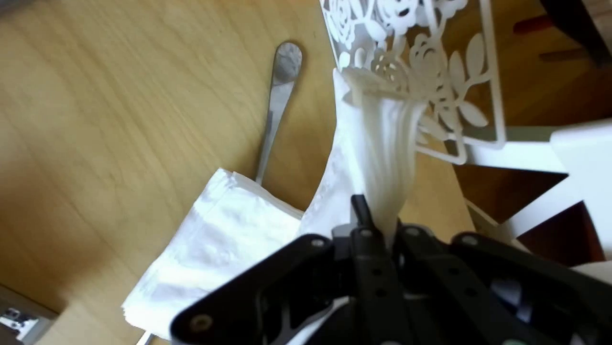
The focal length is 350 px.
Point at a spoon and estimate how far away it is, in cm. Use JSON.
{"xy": [281, 72], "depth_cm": 30.3}
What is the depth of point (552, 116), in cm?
134.8
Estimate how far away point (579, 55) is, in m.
0.509
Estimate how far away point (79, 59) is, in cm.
26.8
